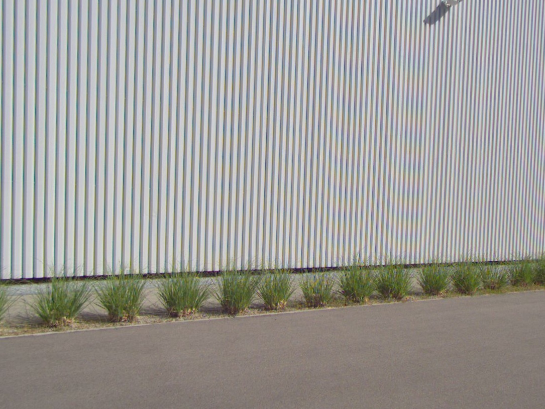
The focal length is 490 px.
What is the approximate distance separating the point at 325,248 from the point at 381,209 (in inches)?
66.7

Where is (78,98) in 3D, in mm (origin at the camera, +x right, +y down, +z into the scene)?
(-3051, -1595, 7770)

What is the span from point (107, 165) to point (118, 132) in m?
0.55

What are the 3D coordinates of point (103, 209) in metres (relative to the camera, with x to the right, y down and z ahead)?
(-2.76, 0.08, 8.01)

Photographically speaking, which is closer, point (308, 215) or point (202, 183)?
point (202, 183)

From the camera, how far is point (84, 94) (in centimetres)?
786

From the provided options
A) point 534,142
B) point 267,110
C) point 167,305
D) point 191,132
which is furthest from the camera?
point 534,142

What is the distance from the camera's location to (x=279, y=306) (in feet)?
22.4

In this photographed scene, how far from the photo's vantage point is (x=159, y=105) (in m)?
8.44

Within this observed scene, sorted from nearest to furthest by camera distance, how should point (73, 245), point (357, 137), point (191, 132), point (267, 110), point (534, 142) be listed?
point (73, 245)
point (191, 132)
point (267, 110)
point (357, 137)
point (534, 142)

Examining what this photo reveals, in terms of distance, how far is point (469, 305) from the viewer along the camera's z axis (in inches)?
299

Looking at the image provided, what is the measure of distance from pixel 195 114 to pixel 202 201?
1.47 metres

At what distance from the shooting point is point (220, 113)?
906 cm

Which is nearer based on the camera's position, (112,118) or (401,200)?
(112,118)

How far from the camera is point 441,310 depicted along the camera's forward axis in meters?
7.18

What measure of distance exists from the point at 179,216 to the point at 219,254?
1.03m

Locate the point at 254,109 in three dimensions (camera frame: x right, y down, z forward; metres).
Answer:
(-0.34, -1.72, 9.41)

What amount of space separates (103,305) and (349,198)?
6.18 metres

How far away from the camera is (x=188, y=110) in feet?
28.6

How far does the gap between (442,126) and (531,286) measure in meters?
4.16

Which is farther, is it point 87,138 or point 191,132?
point 191,132

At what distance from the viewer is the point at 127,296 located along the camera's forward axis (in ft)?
19.3

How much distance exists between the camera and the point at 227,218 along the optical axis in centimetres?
913
